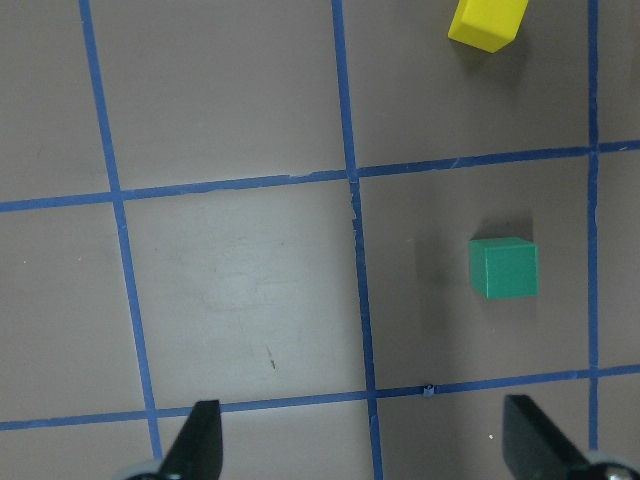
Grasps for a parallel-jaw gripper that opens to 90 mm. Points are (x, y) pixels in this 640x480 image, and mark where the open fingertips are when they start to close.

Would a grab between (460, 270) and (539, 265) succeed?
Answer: Yes

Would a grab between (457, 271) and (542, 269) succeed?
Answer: Yes

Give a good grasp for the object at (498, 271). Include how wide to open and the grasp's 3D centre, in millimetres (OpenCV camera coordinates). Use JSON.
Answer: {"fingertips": [[458, 263], [540, 267]], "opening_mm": 82, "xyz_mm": [176, 24, 460]}

